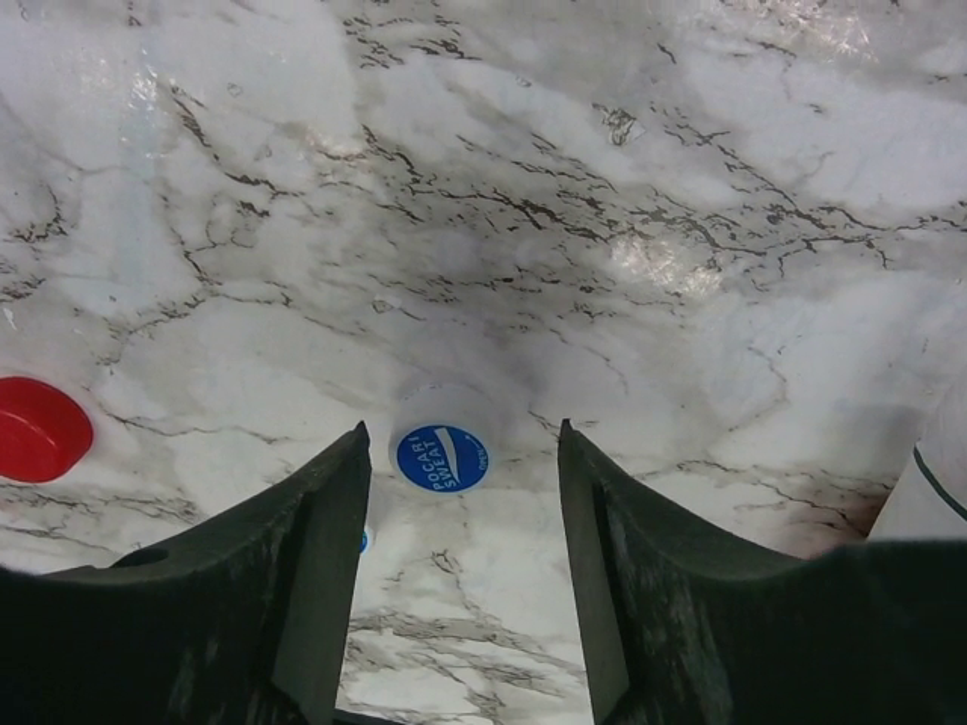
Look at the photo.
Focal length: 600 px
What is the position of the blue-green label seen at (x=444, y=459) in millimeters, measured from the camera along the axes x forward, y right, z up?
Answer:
(161, -12, -25)
